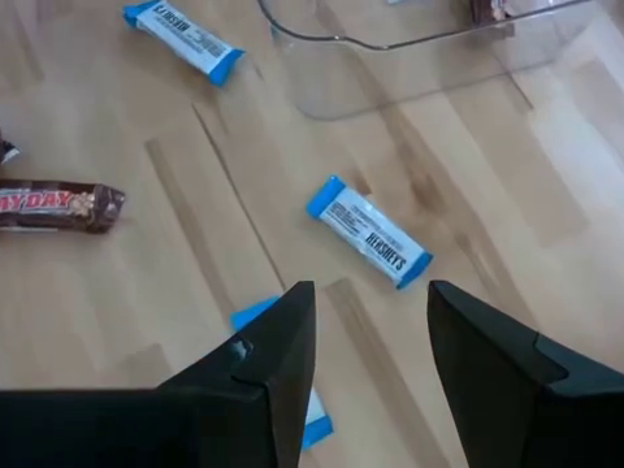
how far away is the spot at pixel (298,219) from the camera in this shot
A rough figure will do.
That's 30 cm.
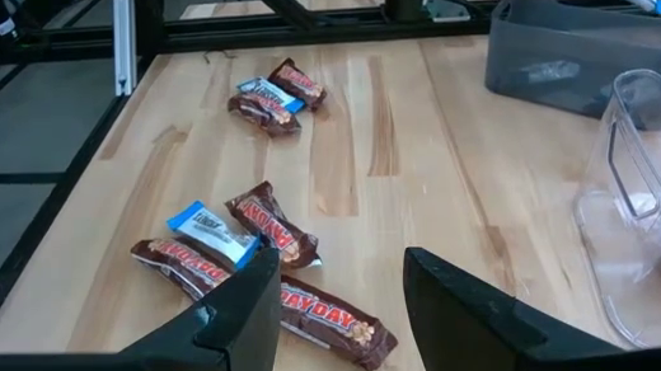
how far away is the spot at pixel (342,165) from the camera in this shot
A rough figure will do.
That's 40 cm.
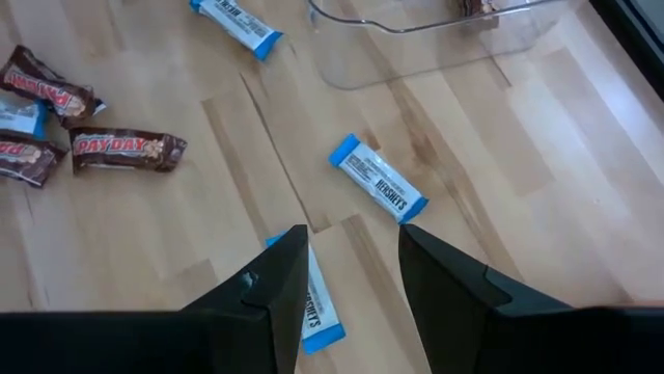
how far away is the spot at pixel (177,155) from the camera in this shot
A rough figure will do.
That's 30 cm.
